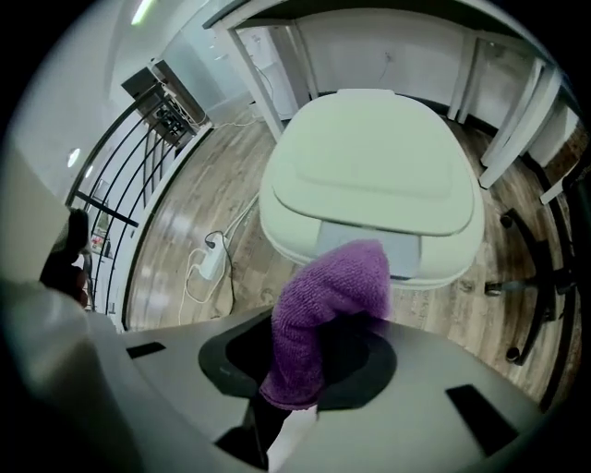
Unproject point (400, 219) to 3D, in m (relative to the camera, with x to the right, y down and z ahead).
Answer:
(0.061, -0.011, 0.072)

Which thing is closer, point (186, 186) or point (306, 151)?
point (306, 151)

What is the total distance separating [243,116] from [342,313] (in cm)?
208.6

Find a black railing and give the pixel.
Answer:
(138,167)

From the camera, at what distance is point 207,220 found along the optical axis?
2.517ft

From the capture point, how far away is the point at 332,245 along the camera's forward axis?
8.6 centimetres

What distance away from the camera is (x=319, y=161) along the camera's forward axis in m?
0.107

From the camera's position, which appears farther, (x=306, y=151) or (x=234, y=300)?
(x=234, y=300)

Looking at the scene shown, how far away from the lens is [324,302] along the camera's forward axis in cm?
7.5

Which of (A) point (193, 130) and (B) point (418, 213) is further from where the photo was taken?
(A) point (193, 130)

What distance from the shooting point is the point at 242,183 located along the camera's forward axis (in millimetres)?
782

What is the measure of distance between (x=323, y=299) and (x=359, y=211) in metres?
0.058

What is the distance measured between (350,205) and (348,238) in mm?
22

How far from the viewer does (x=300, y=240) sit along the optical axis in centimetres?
9.4

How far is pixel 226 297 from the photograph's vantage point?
0.546 metres

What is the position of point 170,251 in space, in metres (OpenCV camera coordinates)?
(-0.934, 0.105, 0.807)

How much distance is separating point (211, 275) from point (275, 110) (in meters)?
0.856

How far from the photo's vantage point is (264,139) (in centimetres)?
90.8

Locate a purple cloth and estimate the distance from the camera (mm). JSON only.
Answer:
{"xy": [333, 306], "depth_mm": 75}
